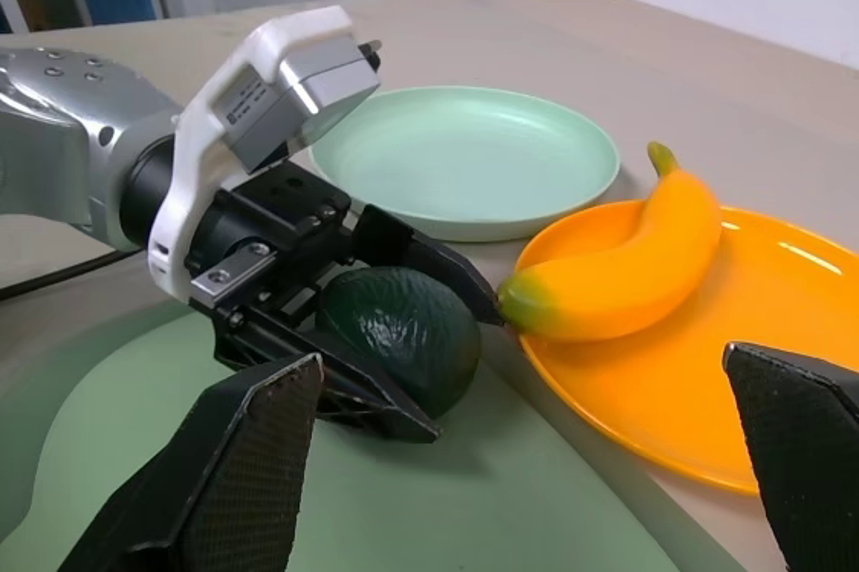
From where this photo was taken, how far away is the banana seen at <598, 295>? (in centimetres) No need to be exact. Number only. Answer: 24
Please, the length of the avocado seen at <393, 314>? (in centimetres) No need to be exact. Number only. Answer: 6
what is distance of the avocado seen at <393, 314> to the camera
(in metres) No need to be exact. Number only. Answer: 0.20
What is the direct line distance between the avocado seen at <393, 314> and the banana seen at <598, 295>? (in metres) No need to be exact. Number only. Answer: 0.09
